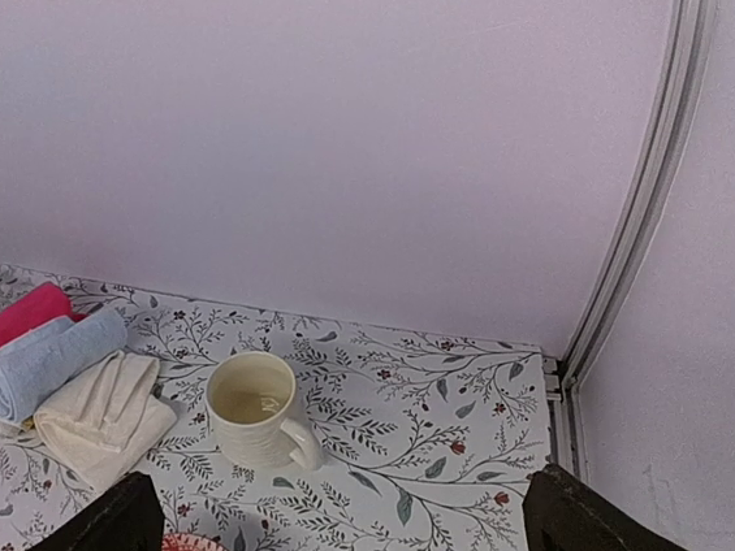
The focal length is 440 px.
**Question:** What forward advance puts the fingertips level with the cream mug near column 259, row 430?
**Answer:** 0.220 meters from the fingertips.

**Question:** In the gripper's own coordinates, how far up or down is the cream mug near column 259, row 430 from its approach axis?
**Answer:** It's 0.203 meters down.

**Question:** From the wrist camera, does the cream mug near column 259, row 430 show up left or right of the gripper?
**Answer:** Easy: left.

